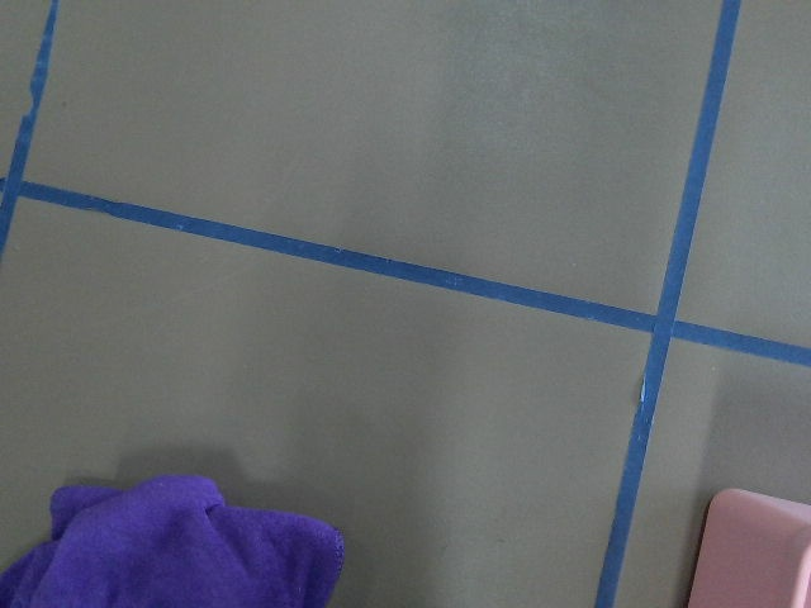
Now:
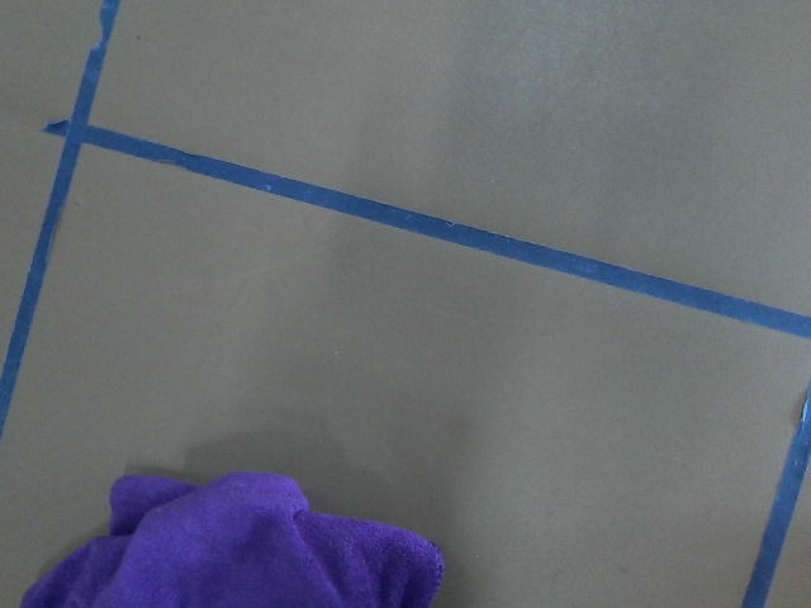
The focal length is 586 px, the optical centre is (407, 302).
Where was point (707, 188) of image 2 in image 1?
[549, 209]
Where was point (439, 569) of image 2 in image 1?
[339, 549]
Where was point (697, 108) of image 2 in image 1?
[537, 143]
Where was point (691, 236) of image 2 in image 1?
[538, 249]
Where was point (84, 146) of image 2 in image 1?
[19, 199]
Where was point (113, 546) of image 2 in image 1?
[52, 547]
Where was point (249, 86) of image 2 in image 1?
[161, 141]
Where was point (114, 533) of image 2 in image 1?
[55, 538]
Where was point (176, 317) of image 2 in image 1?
[105, 343]
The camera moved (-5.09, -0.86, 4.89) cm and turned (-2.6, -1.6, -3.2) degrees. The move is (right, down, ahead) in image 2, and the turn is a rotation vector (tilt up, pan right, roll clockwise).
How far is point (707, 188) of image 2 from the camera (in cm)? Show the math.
Same point in image 1: (549, 209)
Lens distortion: small
Corrected for the turn = (549, 209) rotated by (2.6, 1.6, 3.2) degrees = (573, 189)
Disparity in x = 573 - 707 = -134 px
Pixels from centre = 573 - 407 = 166 px
Depth = (focal length * move right - pixels from centre * move ahead) / disparity = (586 * (-5.09) - 166 * 4.89) / (-134) = (-2982.74 - 811.74) / (-134) = -3794.48 / (-134) = 28.3 cm
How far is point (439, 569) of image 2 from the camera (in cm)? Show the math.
Same point in image 1: (339, 549)
Lens distortion: small
Corrected for the turn = (339, 549) rotated by (2.6, 1.6, 3.2) degrees = (344, 514)
Disparity in x = 344 - 439 = -95 px
Pixels from centre = 344 - 407 = -63 px
Depth = (focal length * move right - pixels from centre * move ahead) / disparity = (586 * (-5.09) - (-63) * 4.89) / (-95) = (-2982.74 - (-308.07)) / (-95) = -2674.67 / (-95) = 28.2 cm
